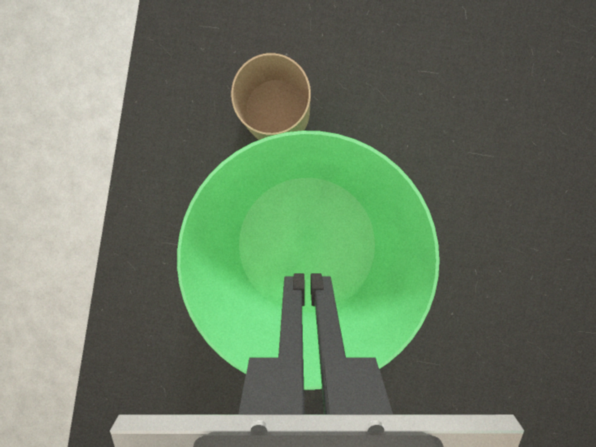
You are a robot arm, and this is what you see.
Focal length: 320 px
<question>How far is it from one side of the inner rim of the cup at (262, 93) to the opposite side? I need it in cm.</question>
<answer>7.9</answer>
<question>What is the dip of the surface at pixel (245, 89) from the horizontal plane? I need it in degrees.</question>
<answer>90</answer>
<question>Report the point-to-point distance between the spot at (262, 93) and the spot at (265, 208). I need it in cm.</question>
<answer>14.3</answer>
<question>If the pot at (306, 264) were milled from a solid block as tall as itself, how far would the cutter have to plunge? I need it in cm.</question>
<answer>11.4</answer>
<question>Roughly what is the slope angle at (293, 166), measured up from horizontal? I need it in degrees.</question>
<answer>67</answer>
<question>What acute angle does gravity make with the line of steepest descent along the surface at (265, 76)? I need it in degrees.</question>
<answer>1</answer>
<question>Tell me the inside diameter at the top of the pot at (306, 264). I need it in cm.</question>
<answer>23.8</answer>
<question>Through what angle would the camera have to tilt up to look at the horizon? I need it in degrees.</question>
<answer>85</answer>
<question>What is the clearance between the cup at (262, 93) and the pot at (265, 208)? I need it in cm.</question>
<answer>1.5</answer>
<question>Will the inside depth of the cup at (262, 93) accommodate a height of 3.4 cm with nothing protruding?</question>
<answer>Yes</answer>
